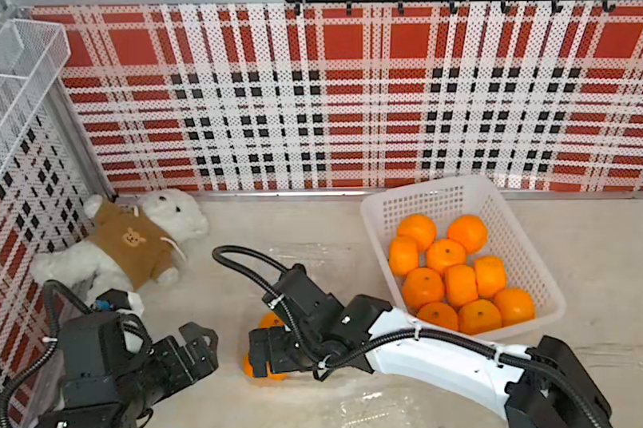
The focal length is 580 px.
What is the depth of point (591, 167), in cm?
122.9
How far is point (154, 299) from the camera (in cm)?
106.9
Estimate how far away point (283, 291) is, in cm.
69.6
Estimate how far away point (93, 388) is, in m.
0.580
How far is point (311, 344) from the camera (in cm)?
68.9
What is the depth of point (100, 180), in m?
1.212
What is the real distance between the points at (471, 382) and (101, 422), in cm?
34.9
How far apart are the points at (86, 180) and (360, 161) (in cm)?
56.1
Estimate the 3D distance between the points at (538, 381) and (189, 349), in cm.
40.4
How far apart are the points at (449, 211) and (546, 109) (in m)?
0.271
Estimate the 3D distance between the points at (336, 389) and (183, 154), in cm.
59.2
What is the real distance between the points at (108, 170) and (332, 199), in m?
0.476
